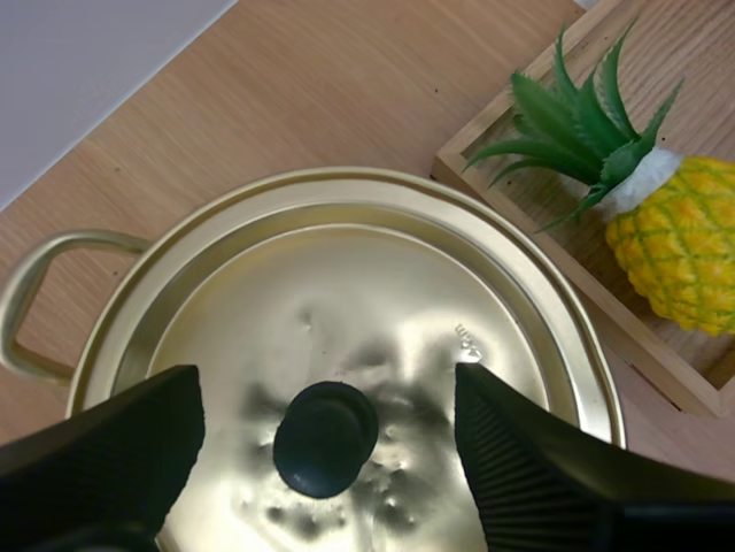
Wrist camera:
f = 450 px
In the picture, if the lid slid a little to the right, would the sideways gap between the lid and the looped handle widen?
A) no
B) yes
B
If the gripper ignored the item closer to the image's bottom edge, which of the looped handle or the black knob would it pick?
A) the black knob
B) the looped handle
B
Suppose the image is cut in two down the middle and only the left piece is saved. Is the looped handle in the saved piece?
A) no
B) yes
B
Were the photo printed and hung upside down on a wall, which of the black knob or the looped handle would be seen nearer the ceiling?
A) the looped handle
B) the black knob
B
